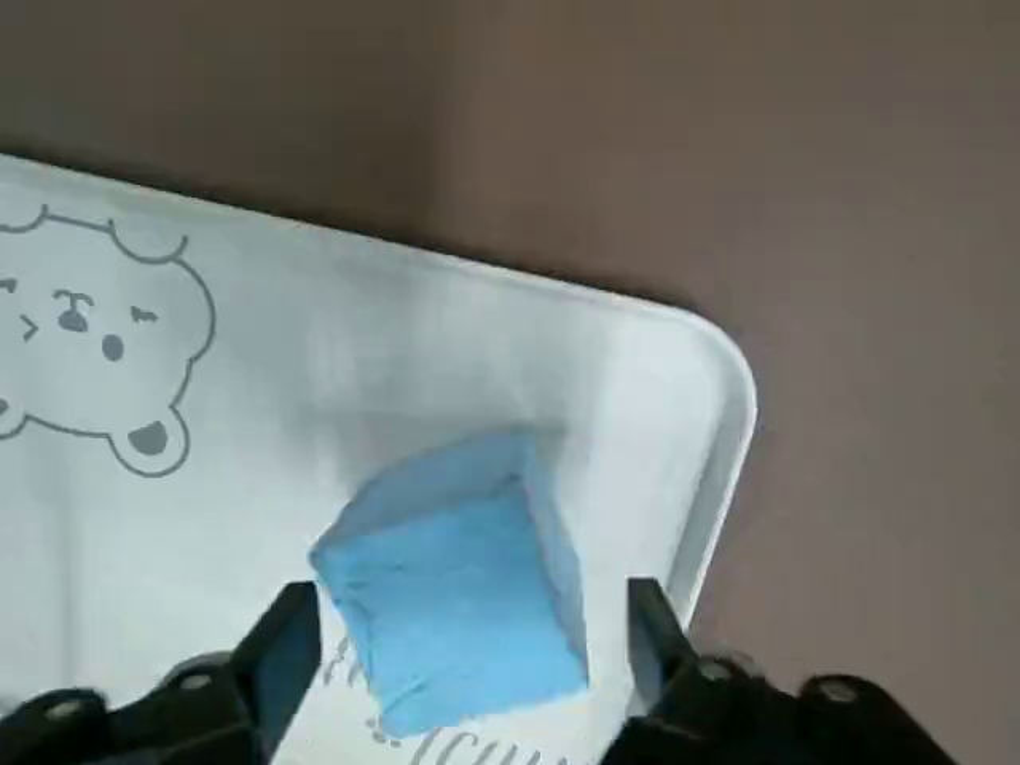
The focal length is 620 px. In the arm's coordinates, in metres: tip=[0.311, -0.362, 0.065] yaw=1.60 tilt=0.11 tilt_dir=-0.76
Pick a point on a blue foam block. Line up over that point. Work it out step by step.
Blue foam block: pixel (453, 576)
Where the gripper would land: (478, 601)
Offset right in the image: about -0.005 m
Offset up in the image: about 0.010 m
Image right, in the arm's axes = (cos(yaw), sin(yaw)) = (cos(1.60), sin(1.60)) = (-0.029, 1.000)
Image up, in the arm's axes = (-sin(yaw), cos(yaw)) = (-1.000, -0.029)
Move = offset right * image right + offset up * image up = -0.005 * (-0.029, 1.000) + 0.010 * (-1.000, -0.029) = (-0.010, -0.005) m
New position = tip + move = (0.311, -0.362) + (-0.010, -0.005) = (0.301, -0.367) m
Length of the move = sqrt((-0.010)^2 + (-0.005)^2) = 0.011 m
Lined up to begin with (within 0.02 m)? 0.011 < 0.02, so yes
